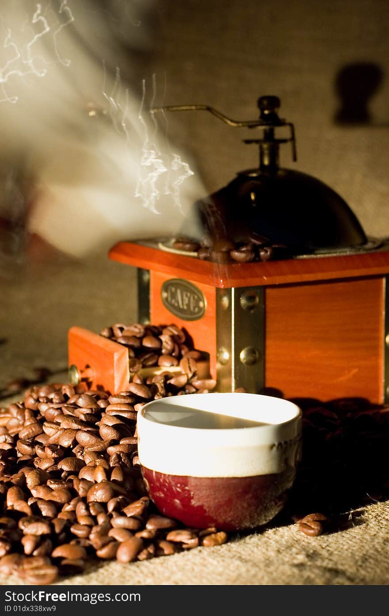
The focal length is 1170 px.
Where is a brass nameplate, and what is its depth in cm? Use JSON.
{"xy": [183, 299], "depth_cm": 67.5}
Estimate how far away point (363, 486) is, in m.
0.579
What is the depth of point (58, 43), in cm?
67.4
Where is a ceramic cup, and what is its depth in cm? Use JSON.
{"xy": [219, 456], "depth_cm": 49.1}
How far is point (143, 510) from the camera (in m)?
0.509
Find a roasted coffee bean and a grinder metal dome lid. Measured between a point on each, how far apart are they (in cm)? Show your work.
Roasted coffee bean: pixel (39, 574), depth ≈ 47.8 cm
Grinder metal dome lid: pixel (276, 197), depth ≈ 67.0 cm
Offset across the image ≈ 20.4 cm
Depth offset = 67.0 − 47.8 = 19.2 cm
Total distance = √(offset across the image² + depth offset²) = √(20.4² + 19.2²) = 28.0 cm
